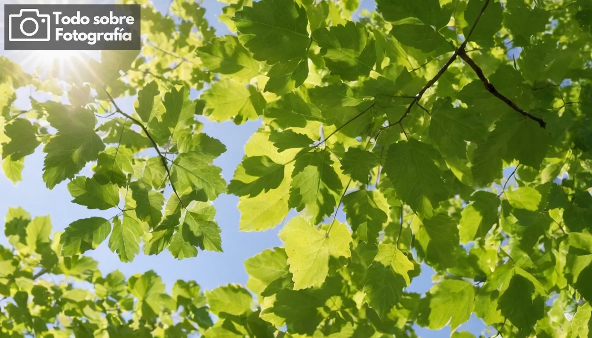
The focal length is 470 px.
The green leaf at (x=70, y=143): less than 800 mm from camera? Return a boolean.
True
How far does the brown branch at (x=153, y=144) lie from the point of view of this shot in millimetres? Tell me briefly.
Roughly 514 mm from the viewpoint.
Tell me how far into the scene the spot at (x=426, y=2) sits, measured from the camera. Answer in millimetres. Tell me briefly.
That's 409 mm.
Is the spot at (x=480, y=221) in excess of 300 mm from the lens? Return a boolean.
True
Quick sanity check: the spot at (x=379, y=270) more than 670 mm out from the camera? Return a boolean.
False
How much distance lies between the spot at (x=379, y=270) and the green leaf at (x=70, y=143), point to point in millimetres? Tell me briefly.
My estimate is 350 mm.
